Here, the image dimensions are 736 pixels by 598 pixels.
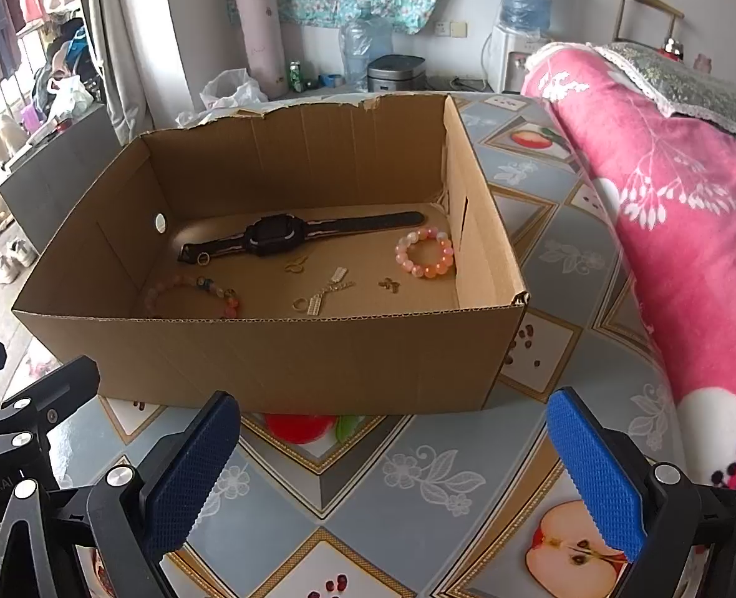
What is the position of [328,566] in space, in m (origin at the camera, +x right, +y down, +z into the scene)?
(-0.024, 0.148, 0.177)

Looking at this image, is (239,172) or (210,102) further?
(210,102)

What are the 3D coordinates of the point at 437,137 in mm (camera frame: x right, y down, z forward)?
(59, -140, 310)

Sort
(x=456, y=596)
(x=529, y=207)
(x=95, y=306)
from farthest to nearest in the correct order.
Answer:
1. (x=529, y=207)
2. (x=95, y=306)
3. (x=456, y=596)

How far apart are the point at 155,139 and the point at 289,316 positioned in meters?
0.22

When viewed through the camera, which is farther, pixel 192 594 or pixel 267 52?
pixel 267 52

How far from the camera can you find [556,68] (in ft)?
1.96

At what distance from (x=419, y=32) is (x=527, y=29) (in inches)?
22.45

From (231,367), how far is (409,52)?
2070 millimetres

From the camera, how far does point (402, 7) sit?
1.54 m

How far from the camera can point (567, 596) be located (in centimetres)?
14.4

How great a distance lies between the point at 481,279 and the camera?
0.21 meters

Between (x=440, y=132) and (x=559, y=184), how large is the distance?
0.16m

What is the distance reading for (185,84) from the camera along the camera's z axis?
1.46 metres

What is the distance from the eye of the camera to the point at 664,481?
0.06 m

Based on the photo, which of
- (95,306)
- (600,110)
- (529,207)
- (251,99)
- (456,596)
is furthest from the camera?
(251,99)

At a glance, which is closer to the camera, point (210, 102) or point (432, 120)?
point (432, 120)

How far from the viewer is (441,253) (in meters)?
0.32

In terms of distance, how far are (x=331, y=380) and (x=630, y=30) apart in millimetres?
2312

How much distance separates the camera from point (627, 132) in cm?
40.0

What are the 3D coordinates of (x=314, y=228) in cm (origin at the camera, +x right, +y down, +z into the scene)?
(-4.8, -6.3, 34.4)

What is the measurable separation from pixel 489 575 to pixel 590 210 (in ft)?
1.10

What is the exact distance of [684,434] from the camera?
0.20 m
